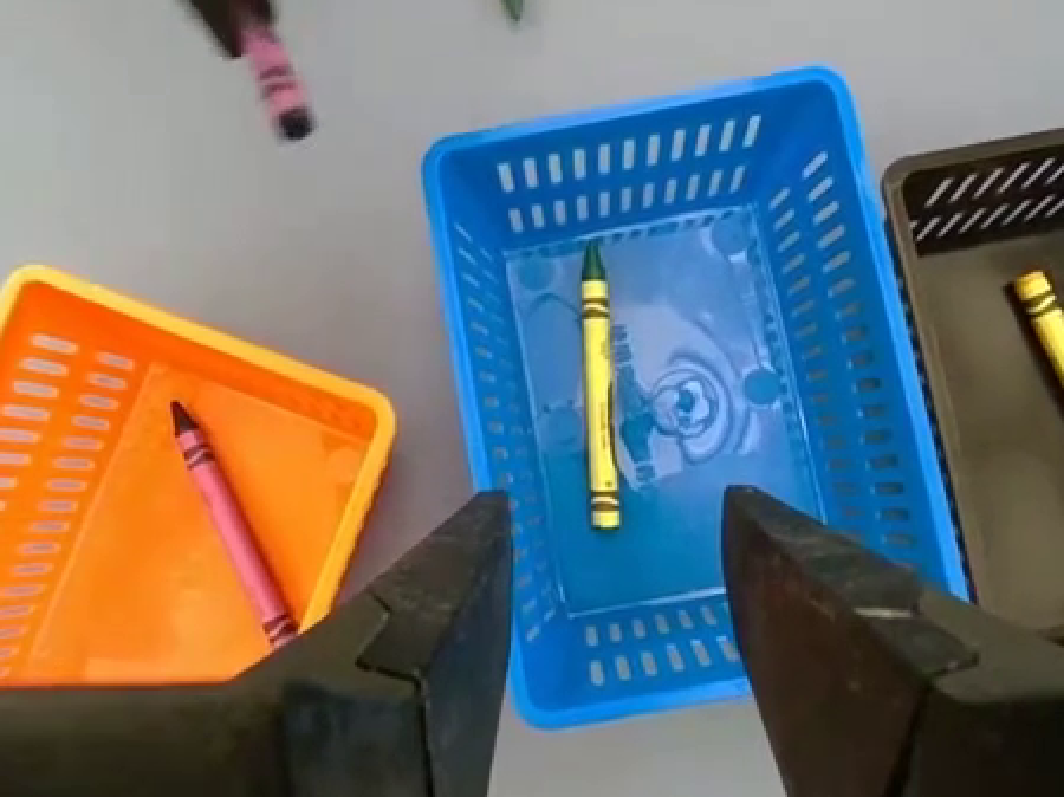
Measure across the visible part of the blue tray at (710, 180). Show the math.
Physical span: about 11.2 cm
Opposite edges: (467, 441), (910, 356)
Apparent span = sqrt((910 - 467)^2 + (441 - 356)^2) = 451 px
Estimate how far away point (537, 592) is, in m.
0.222
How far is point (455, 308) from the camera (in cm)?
19.7
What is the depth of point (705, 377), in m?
0.249
